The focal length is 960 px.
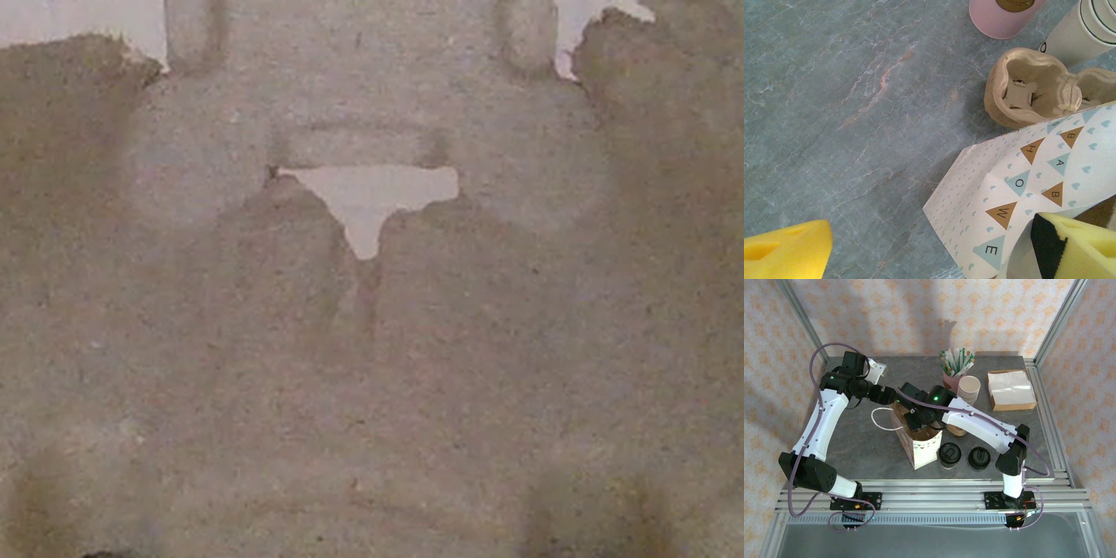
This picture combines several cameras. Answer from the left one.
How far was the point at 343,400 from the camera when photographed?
9.1 cm

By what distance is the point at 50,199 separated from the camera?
0.100m

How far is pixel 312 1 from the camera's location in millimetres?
106

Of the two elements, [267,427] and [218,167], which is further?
[218,167]

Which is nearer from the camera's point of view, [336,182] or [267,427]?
[267,427]

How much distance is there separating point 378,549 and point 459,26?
0.057 metres

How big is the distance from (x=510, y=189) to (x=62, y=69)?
5.1 centimetres

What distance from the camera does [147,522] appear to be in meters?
0.089

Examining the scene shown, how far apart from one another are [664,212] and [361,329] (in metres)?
0.033

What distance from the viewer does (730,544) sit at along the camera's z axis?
8.6 cm

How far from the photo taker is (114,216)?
105 mm

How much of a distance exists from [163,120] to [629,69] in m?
0.051

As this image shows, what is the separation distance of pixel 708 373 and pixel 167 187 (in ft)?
0.200

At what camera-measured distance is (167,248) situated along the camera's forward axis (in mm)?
106

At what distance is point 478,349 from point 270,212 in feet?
0.095

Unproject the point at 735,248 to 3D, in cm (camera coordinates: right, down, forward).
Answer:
(3.3, -0.3, 8.8)

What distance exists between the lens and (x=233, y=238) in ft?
0.350

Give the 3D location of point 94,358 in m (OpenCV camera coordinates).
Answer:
(-0.029, 0.008, 0.097)

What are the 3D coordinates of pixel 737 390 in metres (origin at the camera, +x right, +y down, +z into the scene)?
(0.033, 0.010, 0.088)

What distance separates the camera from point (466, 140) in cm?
11.0
